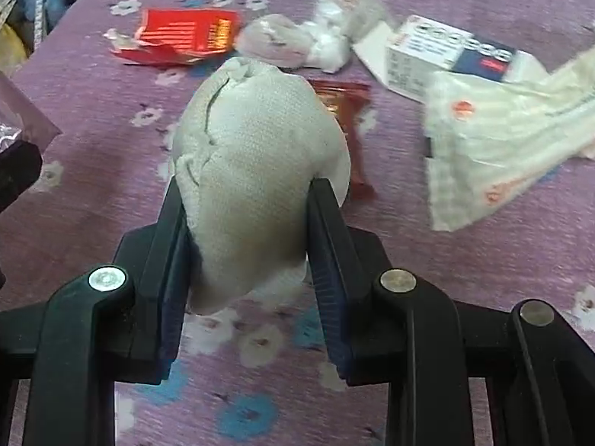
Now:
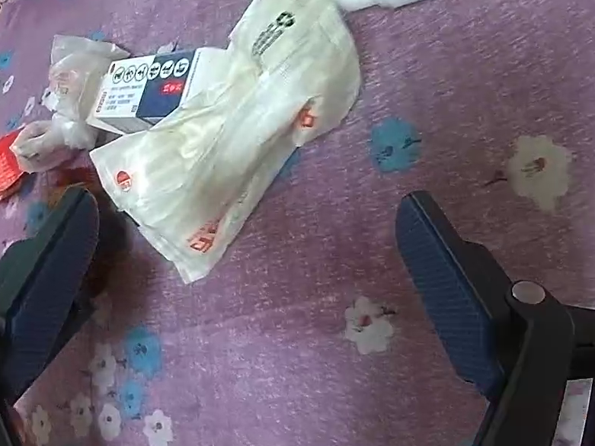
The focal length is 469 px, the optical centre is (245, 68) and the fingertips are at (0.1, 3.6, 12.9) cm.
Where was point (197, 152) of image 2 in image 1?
[527, 122]
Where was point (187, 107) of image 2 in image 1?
[521, 85]
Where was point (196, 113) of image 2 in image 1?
[535, 93]
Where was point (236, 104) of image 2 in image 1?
[568, 103]
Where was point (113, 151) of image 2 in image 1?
[459, 82]
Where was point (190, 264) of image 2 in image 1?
[450, 213]
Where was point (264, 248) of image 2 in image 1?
[519, 225]
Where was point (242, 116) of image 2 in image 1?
[586, 112]
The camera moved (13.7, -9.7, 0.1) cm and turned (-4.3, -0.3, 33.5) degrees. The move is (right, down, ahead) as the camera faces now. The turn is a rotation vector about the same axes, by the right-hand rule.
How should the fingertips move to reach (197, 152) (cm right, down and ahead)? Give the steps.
In image 1: (527, 122)
Lens distortion: too large to triangulate
Depth ≈ 17.9 cm
Right of the camera = (x − centre x) × depth ÷ focal length = (197 − 245) × 17.9 ÷ 469 = -1.8 cm
Down from the camera = (y − centre y) × depth ÷ focal length = (152 − 68) × 17.9 ÷ 469 = 3.2 cm
From the fingertips = (right, down, depth) − fingertips = (-1.8, 3.2, 17.9) − (0.1, 3.6, 12.9) = (-1.9, -0.4, 5.0) cm
Between the fingers? no
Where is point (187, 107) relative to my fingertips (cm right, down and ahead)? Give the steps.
In image 1: (521, 85)
Lens distortion: too large to triangulate
Depth ≈ 19.3 cm
Right of the camera = (x − centre x) × depth ÷ focal length = (187 − 245) × 19.3 ÷ 469 = -2.4 cm
Down from the camera = (y − centre y) × depth ÷ focal length = (107 − 68) × 19.3 ÷ 469 = 1.6 cm
From the fingertips = (right, down, depth) − fingertips = (-2.4, 1.6, 19.3) − (0.1, 3.6, 12.9) = (-2.5, -2.0, 6.4) cm
Between the fingers? no
